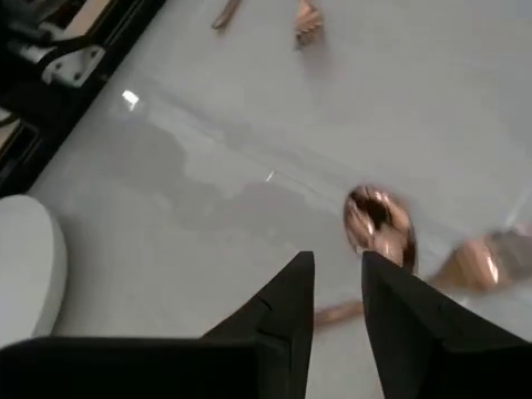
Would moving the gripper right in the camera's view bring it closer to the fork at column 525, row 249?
yes
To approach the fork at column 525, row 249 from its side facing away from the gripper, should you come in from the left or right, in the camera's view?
right
